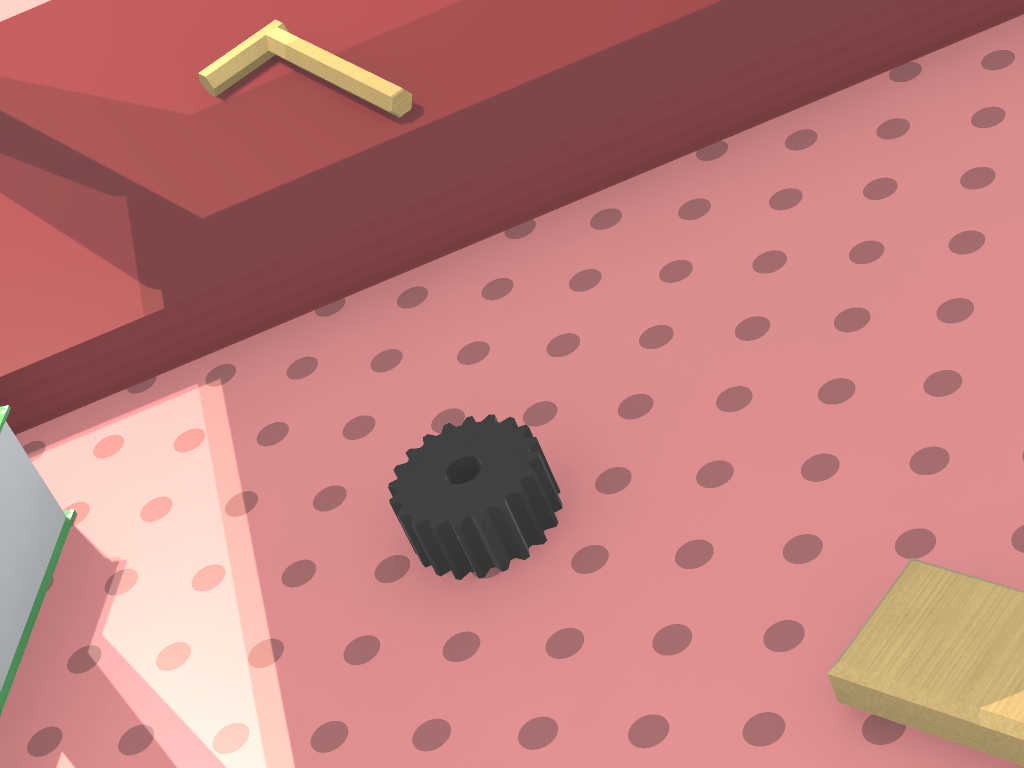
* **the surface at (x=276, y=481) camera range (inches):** 21.0
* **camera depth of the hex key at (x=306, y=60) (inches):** 24.6
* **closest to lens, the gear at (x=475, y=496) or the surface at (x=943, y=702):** surface at (x=943, y=702)
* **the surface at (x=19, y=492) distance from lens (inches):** 20.9
